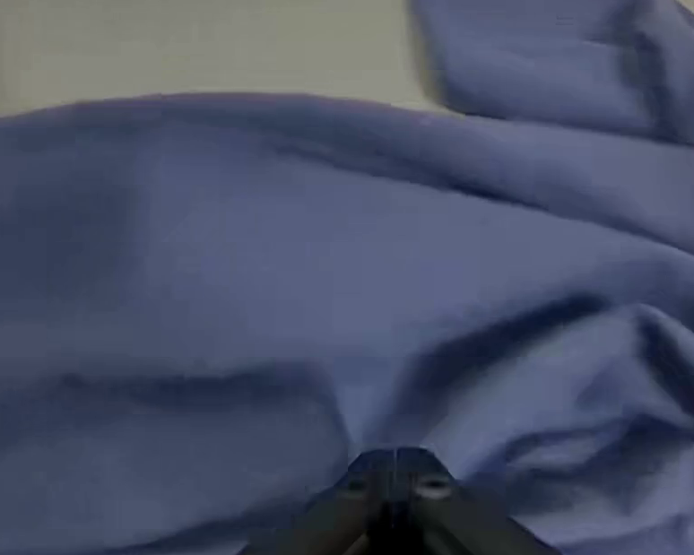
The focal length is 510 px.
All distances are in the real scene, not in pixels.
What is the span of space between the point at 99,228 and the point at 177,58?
75 millimetres

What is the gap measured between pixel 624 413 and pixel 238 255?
14.5 centimetres

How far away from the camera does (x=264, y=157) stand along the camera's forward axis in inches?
6.54

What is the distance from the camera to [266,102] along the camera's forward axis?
0.17 m

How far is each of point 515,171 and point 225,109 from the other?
106 mm

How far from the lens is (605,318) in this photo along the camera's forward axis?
0.542 feet

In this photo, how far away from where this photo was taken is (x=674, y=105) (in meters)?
0.20

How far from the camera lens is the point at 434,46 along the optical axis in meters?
0.20

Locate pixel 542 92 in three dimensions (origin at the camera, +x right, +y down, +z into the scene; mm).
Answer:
(82, -78, 195)

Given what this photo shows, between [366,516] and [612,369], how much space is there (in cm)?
12.1

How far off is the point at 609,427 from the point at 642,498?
2.9 centimetres

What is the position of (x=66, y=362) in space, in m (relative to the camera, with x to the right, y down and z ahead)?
(-0.090, 0.028, 0.148)

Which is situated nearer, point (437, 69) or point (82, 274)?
point (82, 274)

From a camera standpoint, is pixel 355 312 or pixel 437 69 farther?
pixel 437 69

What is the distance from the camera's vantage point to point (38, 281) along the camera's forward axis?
0.497ft

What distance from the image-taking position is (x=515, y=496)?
14.8cm

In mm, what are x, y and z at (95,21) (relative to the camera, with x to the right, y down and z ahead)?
(-111, -108, 186)

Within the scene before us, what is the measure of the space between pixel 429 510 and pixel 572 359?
0.328ft

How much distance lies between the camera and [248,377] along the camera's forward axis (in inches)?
6.00

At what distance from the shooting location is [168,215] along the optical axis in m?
0.16

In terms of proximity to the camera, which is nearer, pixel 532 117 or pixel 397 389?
pixel 397 389
